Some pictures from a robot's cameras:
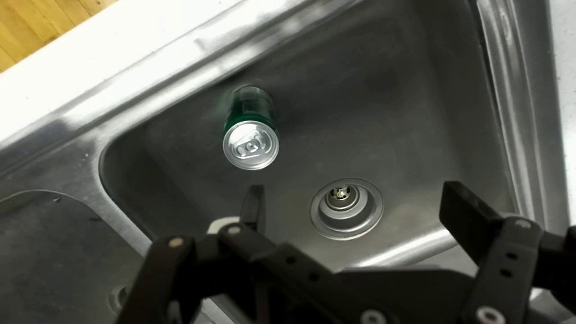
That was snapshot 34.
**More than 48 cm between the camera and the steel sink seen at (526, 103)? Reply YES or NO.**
NO

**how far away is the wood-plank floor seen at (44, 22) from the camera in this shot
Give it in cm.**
110.9 cm

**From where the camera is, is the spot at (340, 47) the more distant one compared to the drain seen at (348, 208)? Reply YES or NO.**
NO

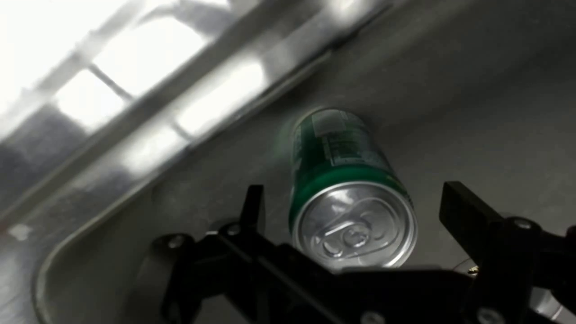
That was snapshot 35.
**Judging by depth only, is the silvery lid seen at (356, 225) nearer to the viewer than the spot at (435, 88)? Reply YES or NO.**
YES

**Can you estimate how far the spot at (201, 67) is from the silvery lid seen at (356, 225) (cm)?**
9.0 cm

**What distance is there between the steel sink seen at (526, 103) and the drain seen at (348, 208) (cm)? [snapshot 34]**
27.5 cm

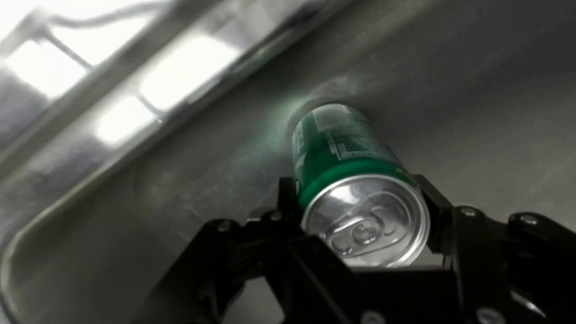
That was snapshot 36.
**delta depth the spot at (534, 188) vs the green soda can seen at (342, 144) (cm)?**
9.0 cm

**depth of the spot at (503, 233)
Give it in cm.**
12.0 cm

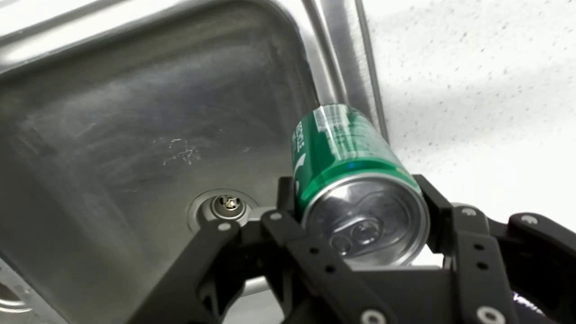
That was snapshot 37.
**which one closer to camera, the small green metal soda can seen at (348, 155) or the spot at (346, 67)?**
the small green metal soda can seen at (348, 155)

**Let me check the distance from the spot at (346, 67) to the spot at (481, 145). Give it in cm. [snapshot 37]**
15.6 cm

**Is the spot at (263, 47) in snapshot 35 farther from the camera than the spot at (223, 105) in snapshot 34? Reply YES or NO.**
NO

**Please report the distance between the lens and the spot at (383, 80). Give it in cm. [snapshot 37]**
28.0 cm

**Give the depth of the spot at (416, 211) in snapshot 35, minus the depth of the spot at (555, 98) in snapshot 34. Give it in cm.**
-3.9 cm

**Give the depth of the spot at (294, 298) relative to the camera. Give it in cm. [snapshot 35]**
8.2 cm

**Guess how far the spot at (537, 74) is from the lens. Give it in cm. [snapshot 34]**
28.4 cm

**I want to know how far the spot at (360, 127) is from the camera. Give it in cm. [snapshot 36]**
17.6 cm

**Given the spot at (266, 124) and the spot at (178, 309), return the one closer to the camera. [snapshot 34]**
the spot at (178, 309)

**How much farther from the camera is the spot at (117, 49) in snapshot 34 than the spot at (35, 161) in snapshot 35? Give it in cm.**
14.1 cm

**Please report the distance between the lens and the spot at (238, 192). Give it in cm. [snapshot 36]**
24.4 cm

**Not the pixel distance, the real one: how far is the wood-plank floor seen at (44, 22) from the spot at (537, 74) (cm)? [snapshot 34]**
138.1 cm

